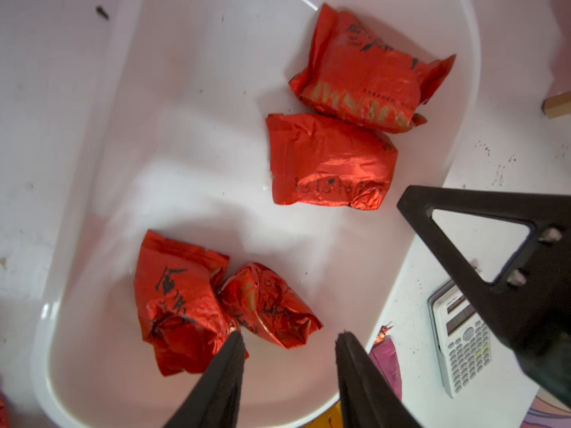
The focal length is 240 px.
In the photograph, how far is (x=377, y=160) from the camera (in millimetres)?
146

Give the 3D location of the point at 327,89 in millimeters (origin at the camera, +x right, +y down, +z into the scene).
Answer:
(24, -68, 138)

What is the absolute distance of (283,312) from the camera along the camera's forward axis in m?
0.16

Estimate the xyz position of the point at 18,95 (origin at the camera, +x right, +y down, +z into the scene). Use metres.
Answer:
(-0.126, -0.052, 0.114)

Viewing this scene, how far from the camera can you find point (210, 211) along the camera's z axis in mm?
158

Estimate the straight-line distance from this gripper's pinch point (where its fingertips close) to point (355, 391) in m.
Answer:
0.03

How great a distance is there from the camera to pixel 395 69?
12.6cm

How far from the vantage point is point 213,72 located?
139 millimetres

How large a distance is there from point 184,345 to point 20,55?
0.504 feet

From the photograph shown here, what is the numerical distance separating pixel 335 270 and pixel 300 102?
0.394 feet

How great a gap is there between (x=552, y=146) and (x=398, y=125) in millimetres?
307

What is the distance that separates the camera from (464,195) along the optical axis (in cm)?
11.9

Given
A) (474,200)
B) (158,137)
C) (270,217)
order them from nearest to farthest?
(474,200)
(158,137)
(270,217)

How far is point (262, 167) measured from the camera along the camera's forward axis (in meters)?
0.16

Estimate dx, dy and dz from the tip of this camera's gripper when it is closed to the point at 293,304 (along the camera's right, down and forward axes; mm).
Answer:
(4, 7, 65)

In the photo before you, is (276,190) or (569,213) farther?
(276,190)

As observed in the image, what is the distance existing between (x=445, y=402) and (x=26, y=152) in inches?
20.21

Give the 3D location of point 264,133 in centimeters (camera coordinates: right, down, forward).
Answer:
(-1.3, -5.0, 15.8)

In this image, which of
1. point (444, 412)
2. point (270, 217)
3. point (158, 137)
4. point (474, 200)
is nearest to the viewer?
point (474, 200)

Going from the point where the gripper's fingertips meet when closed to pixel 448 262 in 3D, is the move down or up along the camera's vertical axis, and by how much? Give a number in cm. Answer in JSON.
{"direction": "up", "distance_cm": 2.6}

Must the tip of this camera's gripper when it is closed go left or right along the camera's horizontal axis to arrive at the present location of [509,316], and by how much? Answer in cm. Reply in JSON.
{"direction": "right", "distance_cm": 9.1}

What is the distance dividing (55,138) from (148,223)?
0.06 m

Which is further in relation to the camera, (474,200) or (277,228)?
(277,228)

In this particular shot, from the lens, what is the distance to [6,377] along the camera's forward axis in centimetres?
14.2

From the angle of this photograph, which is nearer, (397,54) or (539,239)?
(539,239)

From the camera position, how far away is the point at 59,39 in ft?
0.37

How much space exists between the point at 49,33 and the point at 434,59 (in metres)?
0.20
